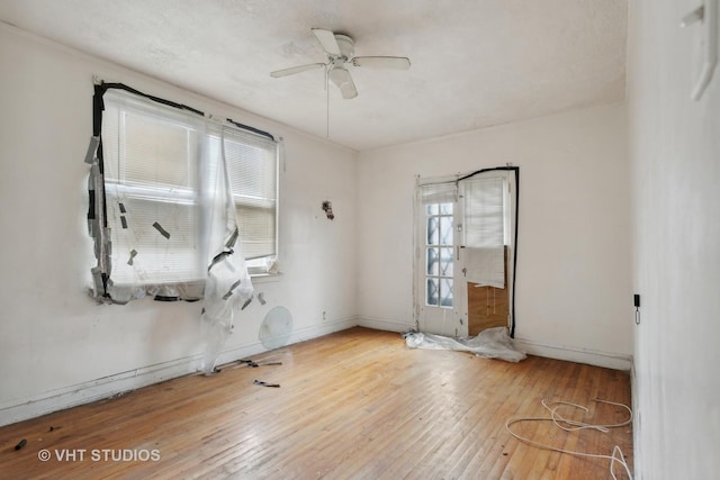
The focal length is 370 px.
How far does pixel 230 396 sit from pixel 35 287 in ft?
5.54

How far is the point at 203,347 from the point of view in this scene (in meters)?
3.75

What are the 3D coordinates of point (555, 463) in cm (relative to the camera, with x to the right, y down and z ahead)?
(117, 134, 219)

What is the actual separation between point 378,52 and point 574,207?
280cm

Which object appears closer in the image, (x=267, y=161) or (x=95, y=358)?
(x=95, y=358)

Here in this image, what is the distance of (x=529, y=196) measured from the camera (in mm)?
4422

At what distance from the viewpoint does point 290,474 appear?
2.08 m

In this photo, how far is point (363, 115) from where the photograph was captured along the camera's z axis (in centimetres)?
431

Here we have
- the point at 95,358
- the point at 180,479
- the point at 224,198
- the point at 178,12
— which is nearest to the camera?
the point at 180,479

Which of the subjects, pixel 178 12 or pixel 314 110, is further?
pixel 314 110

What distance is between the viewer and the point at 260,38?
2.75m

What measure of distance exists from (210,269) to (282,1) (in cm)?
248

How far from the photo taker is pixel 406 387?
11.1ft

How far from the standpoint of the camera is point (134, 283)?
10.6ft

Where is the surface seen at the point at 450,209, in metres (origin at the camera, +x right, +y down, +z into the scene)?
(1.25, -0.42, 5.07)

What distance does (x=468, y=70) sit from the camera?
3217mm

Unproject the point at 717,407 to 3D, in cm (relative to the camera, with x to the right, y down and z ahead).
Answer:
(41, 19, 42)

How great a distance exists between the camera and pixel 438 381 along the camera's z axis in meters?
3.50

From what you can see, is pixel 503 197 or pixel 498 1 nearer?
pixel 498 1

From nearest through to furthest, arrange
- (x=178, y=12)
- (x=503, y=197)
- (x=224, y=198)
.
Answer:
(x=178, y=12) → (x=224, y=198) → (x=503, y=197)

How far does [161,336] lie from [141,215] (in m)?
1.15

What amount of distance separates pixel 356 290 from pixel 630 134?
13.3 feet

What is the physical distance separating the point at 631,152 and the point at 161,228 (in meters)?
4.10
